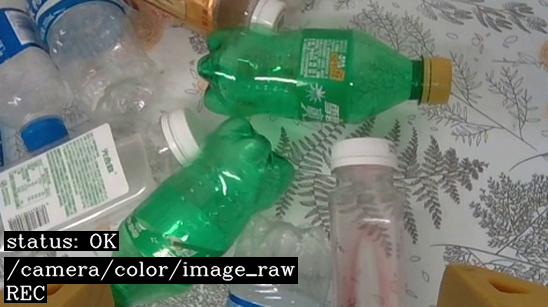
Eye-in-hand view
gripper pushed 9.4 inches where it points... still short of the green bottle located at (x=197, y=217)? No.
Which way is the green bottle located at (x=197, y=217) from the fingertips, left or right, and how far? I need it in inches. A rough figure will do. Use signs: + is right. -2
